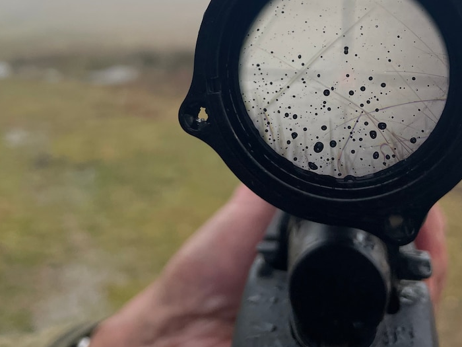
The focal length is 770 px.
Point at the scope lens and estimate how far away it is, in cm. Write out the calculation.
Position in the image: (343, 74)
Endpoints: (240, 52), (446, 96)
Size in the image = √((446 - 240)² + (96 - 52)²) = 211 px
Physical size ≈ 3.5 cm
Depth = focal length × physical size / size in the image = 770 × 3.5 / 211 = 12.8 cm
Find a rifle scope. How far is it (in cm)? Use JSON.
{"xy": [354, 64], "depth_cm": 12.8}
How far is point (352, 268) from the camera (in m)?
0.126
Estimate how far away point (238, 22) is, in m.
0.129
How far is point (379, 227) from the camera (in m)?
0.127
